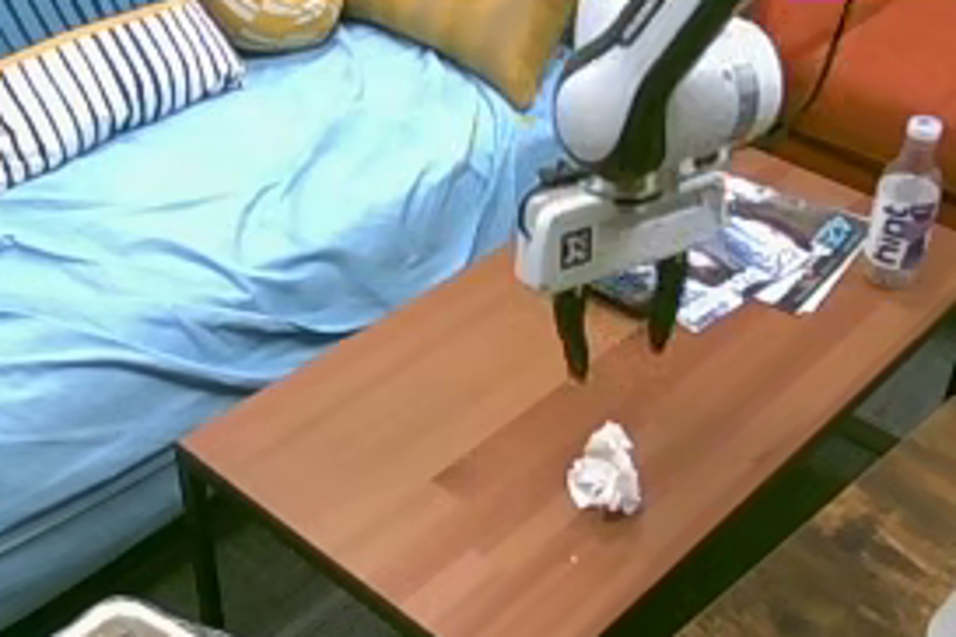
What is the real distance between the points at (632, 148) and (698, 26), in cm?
10.4
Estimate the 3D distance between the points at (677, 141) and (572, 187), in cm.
15.7
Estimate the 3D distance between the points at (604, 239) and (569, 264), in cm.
3.7
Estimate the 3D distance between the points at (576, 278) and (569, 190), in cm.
7.2
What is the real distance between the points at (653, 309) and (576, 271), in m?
0.130
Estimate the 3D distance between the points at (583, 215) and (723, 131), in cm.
15.5
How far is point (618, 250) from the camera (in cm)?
114.1
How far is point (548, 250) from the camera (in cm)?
109.9
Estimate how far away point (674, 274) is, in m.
1.197
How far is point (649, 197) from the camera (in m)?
1.123
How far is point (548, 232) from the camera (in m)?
1.094
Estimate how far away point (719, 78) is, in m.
0.977
